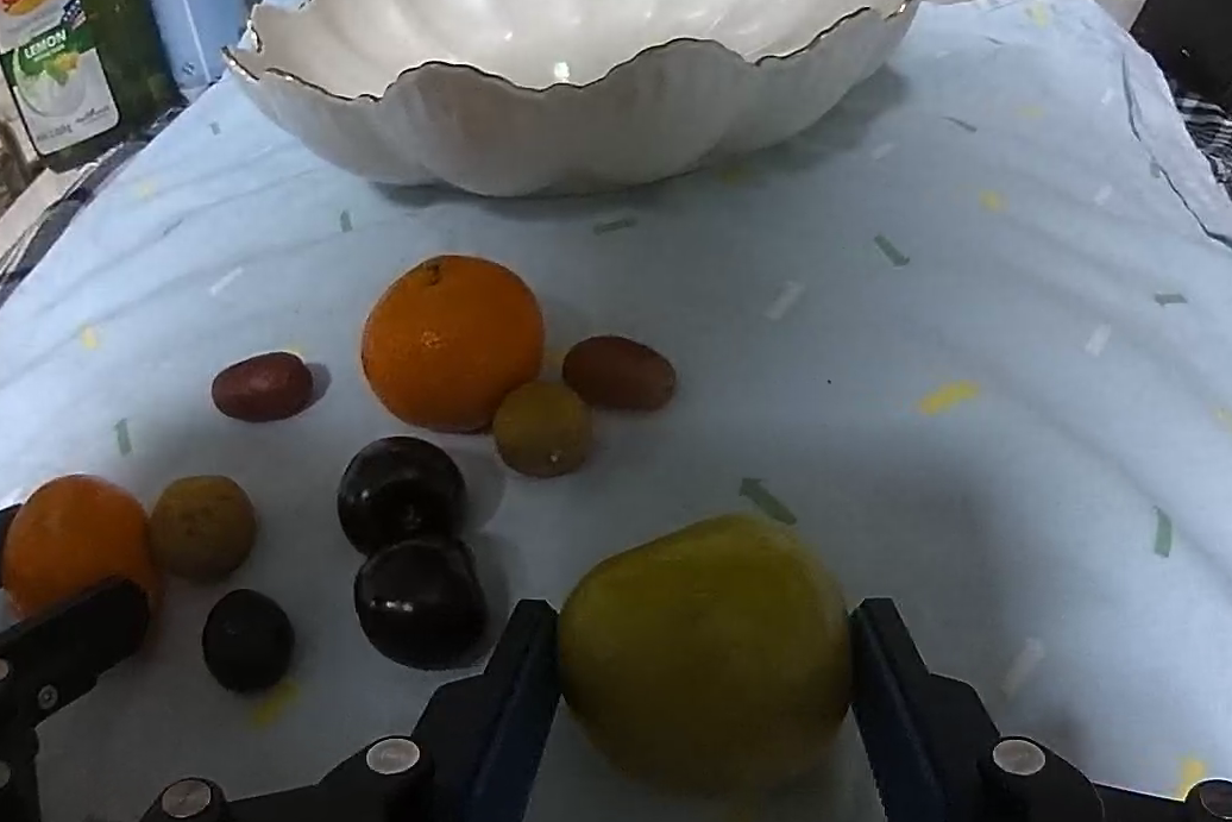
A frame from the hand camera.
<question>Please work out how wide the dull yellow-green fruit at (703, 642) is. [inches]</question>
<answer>1.7</answer>
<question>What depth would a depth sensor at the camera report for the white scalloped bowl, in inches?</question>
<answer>12.9</answer>
